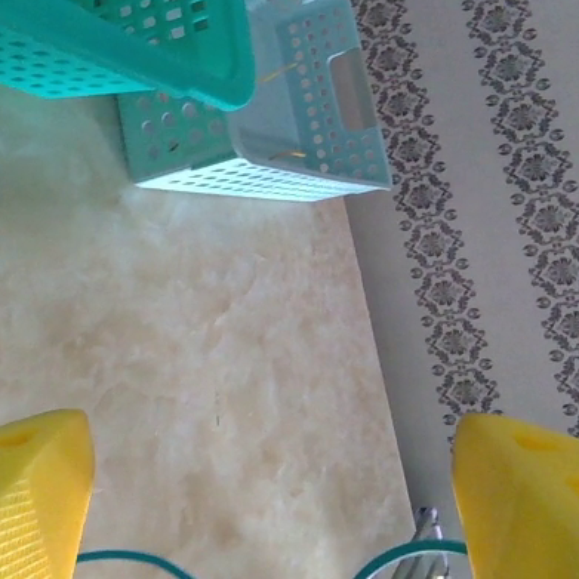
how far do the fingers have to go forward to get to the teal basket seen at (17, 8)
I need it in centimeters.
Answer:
Around 10.4 centimeters to go.
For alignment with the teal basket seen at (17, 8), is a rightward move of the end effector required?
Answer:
no
